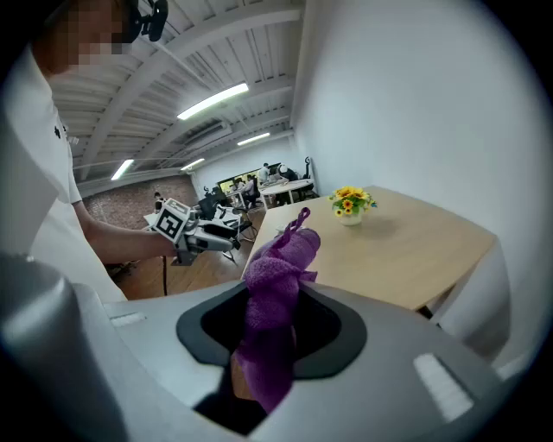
The distance from the camera to the point at 270,286 is 3.2 inches.
From the viewpoint of this photo, the point at 224,148 is 171.4 inches away.
Of the point at 371,186 and the point at 269,262, the more distant from the viewpoint is the point at 371,186.
Between the point at 206,248 and the point at 160,179, the one that lies farther from the camera is the point at 160,179.
